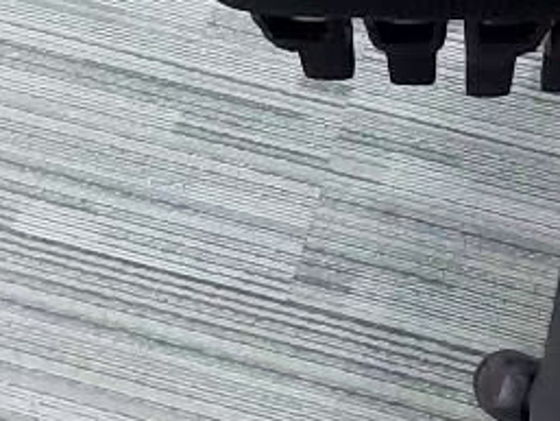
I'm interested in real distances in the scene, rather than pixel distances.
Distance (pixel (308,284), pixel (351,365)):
3.0 in
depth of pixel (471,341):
20.9 in
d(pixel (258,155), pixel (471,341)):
9.8 in
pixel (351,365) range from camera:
21.9 in
